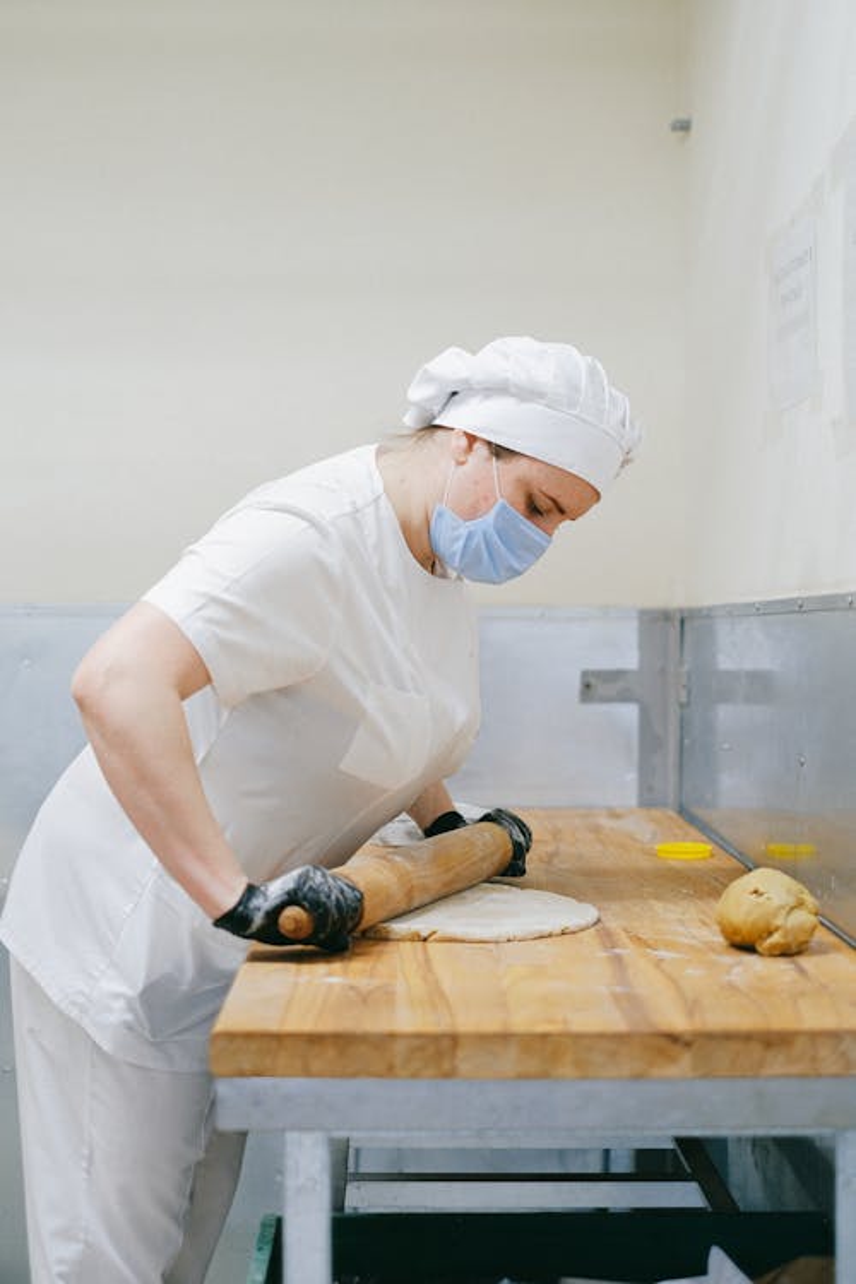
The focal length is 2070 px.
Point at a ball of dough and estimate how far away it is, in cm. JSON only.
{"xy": [767, 913], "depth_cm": 231.3}
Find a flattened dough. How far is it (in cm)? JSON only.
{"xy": [490, 916], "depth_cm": 249.2}
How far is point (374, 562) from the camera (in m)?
2.507
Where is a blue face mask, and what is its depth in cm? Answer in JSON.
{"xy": [487, 540], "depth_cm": 251.8}
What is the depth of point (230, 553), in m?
2.319
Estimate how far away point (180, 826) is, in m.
2.231
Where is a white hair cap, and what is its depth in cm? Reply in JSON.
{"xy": [531, 404], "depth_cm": 252.8}
